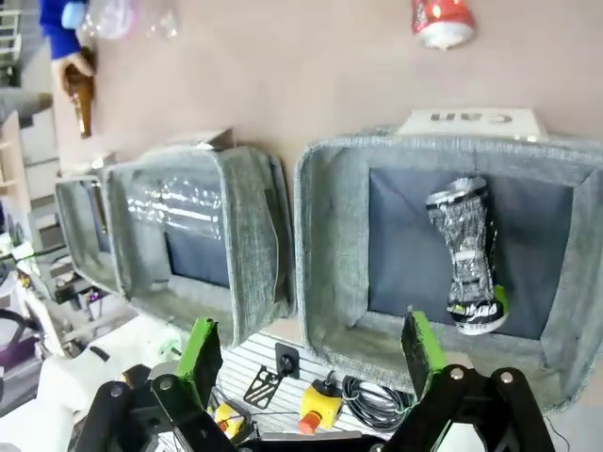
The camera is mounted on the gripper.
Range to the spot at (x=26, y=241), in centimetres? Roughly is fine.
177 centimetres

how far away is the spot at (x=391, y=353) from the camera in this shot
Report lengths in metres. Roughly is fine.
0.34 metres

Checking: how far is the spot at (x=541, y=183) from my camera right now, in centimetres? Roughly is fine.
25 centimetres

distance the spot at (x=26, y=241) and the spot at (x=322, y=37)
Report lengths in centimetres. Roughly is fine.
238 centimetres

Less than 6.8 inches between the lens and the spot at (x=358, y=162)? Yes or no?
no

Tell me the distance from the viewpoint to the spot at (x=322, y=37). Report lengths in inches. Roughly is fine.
13 inches

